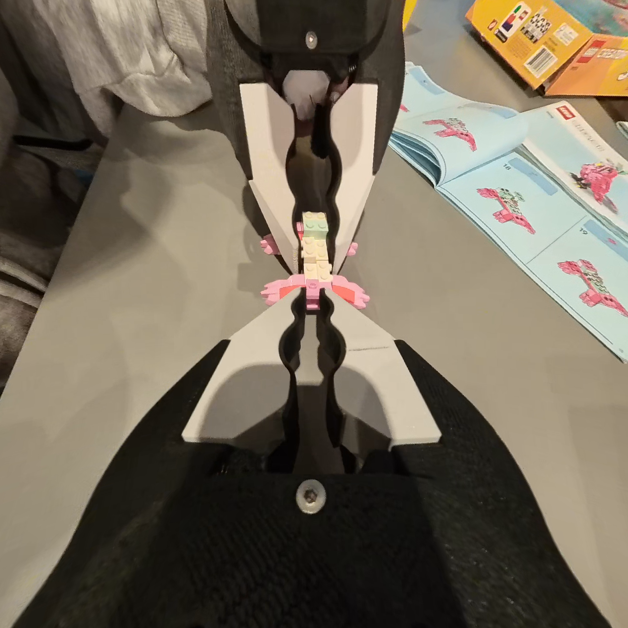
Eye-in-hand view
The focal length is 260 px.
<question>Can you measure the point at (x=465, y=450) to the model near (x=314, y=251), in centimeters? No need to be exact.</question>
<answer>13</answer>
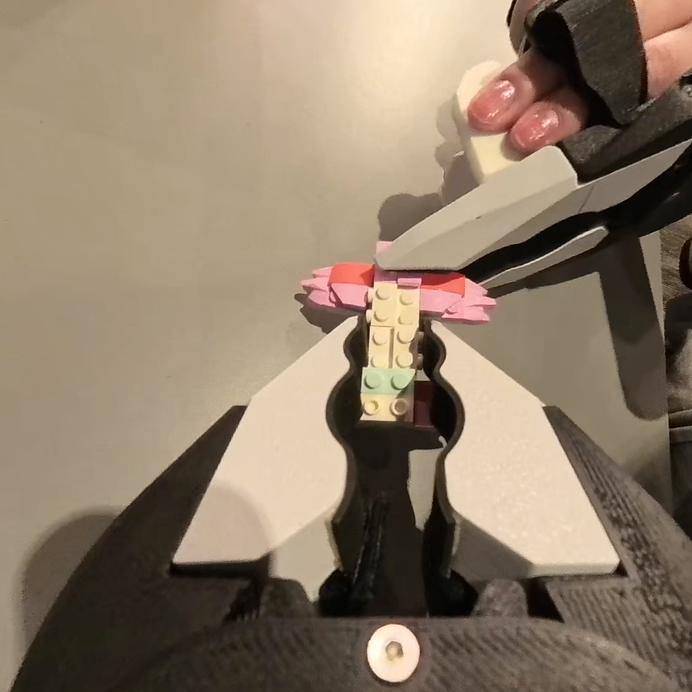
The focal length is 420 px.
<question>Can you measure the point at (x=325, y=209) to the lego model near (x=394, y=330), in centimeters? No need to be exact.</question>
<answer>8</answer>
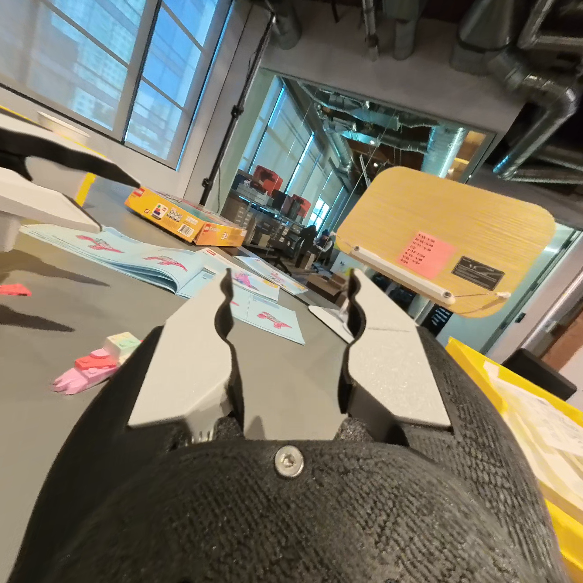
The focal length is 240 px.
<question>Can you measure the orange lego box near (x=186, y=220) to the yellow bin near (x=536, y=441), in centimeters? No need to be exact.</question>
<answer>66</answer>
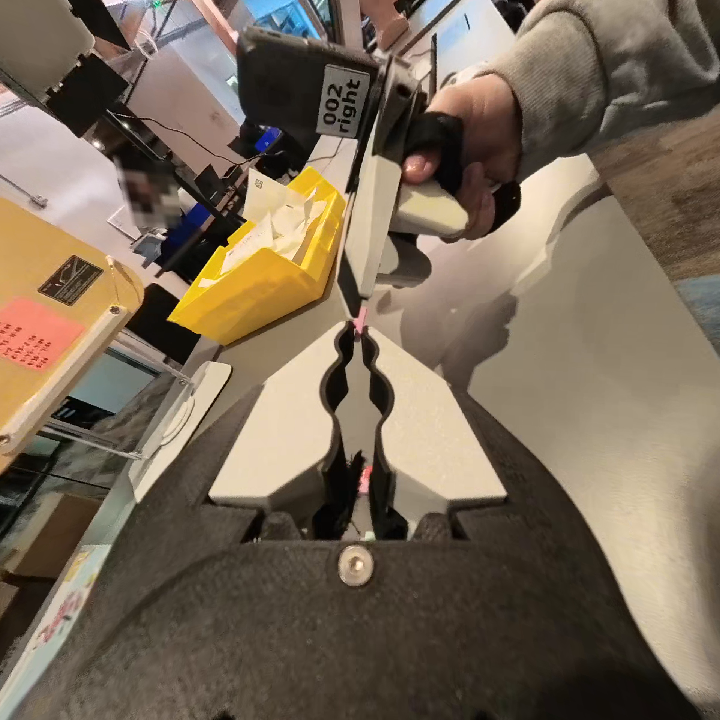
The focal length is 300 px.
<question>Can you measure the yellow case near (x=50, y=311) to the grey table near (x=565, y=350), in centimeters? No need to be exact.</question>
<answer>58</answer>
